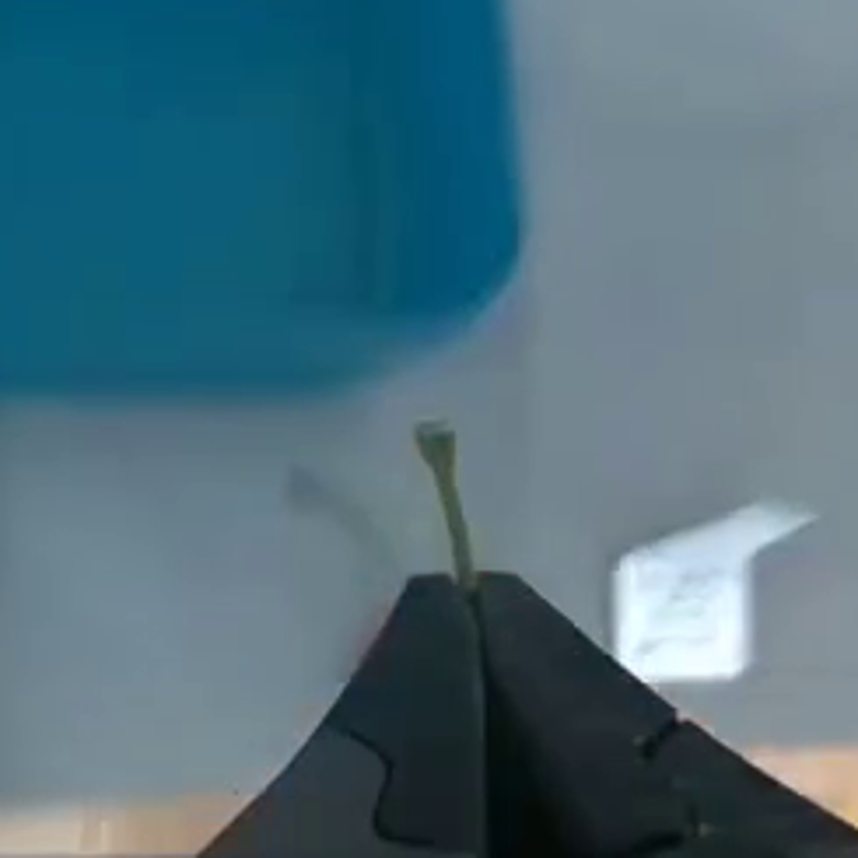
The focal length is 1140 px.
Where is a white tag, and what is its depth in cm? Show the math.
Pixel: (705, 597)
Edge pixels: (626, 553), (752, 607)
Size in pixels = sqrt((752 - 626)^2 + (607 - 553)^2) = 137 px
True size: about 2.7 cm
Distance from the camera = focal length * true size / size in pixels = 1140 * 2.7 / 137 = 22.5 cm
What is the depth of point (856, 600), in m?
0.23
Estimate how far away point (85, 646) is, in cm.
20.8
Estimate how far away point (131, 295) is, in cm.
22.4
